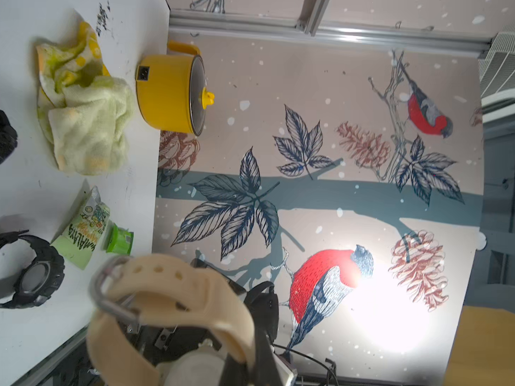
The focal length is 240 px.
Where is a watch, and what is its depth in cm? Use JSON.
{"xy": [41, 277], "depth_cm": 27.1}
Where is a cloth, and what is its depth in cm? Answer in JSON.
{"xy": [85, 100], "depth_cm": 29.8}
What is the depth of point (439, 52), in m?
0.74
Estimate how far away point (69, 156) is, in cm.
30.9
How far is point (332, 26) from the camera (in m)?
0.71
